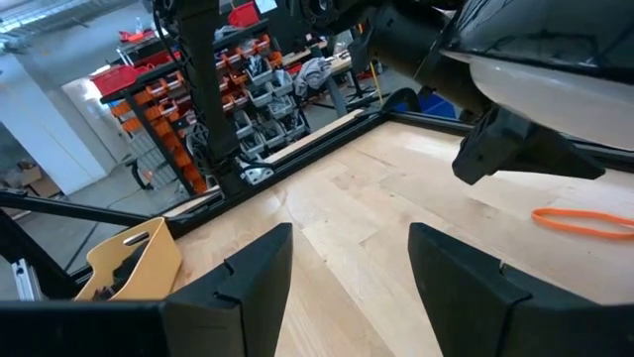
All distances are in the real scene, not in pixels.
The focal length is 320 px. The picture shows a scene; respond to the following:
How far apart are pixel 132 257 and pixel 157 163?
222.7cm

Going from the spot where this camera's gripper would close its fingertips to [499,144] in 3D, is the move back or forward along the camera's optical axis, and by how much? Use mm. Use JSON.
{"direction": "forward", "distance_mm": 95}

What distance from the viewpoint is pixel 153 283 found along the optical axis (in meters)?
0.422

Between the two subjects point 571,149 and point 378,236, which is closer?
point 571,149

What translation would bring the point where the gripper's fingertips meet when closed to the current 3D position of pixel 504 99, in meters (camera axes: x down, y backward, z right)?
(-0.050, -0.016, 0.062)

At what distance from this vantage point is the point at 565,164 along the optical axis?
23.5 cm

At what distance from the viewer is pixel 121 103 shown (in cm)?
230.6

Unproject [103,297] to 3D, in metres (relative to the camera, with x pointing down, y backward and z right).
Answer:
(0.152, -0.411, -0.278)

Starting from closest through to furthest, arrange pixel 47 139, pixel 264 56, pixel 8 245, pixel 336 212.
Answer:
pixel 336 212 < pixel 8 245 < pixel 264 56 < pixel 47 139

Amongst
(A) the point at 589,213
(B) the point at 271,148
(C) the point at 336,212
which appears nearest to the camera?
(A) the point at 589,213

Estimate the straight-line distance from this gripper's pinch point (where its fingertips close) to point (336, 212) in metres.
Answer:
0.364

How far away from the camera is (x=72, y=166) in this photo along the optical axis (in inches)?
189.85

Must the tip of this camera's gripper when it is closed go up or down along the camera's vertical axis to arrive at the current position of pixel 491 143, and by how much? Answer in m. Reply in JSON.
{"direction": "up", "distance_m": 0.043}

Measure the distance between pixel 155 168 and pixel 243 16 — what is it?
1328mm

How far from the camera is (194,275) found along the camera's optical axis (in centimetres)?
47.9

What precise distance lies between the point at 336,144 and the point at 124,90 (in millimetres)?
2067

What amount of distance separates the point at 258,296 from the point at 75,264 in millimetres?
3801

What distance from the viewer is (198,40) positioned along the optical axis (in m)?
0.438

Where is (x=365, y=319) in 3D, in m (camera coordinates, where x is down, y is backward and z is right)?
(0.129, -0.296, 0.043)

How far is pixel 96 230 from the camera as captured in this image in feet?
11.428

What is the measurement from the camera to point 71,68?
4.463 m

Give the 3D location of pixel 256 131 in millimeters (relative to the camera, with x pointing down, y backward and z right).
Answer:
(-338, -2214, -431)

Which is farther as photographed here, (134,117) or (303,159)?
(134,117)

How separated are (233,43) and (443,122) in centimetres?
179.4

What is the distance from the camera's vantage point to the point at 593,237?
0.897 feet

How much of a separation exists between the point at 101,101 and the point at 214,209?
2114 millimetres

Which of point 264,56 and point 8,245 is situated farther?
point 264,56
